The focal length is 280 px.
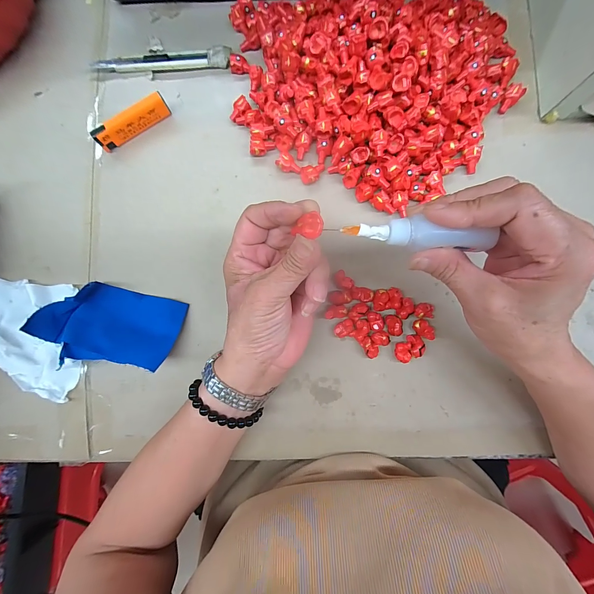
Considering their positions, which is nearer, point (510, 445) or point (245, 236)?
point (245, 236)

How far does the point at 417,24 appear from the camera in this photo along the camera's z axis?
27.7 centimetres

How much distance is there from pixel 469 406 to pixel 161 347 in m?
0.29

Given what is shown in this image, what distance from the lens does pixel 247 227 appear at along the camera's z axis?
0.20 metres

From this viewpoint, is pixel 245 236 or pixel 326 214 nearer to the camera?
pixel 245 236

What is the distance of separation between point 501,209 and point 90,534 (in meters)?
0.38

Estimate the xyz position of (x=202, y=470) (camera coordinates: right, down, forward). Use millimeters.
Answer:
(-79, 144, 236)

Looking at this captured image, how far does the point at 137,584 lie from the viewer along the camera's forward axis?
21.2 cm

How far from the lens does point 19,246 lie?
12.29 inches

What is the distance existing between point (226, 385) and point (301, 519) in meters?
0.11

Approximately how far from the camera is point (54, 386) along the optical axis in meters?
0.28

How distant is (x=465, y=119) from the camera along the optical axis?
0.28 m

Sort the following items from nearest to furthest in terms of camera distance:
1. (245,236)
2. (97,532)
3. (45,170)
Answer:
(245,236) → (97,532) → (45,170)

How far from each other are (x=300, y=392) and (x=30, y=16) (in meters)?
0.53

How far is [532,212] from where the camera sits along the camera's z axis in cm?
13.9

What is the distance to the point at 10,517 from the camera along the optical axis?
438 millimetres

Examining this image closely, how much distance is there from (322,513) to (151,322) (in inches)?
8.48

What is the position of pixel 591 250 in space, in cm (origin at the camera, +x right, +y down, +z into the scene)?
(14.2, -2.2, 13.7)

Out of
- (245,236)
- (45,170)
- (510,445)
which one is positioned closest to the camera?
(245,236)

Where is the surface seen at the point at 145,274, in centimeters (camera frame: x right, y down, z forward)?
(-15.4, -2.2, 28.8)

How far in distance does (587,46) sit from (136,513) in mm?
533

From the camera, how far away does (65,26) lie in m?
0.34

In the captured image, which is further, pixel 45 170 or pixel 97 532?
pixel 45 170
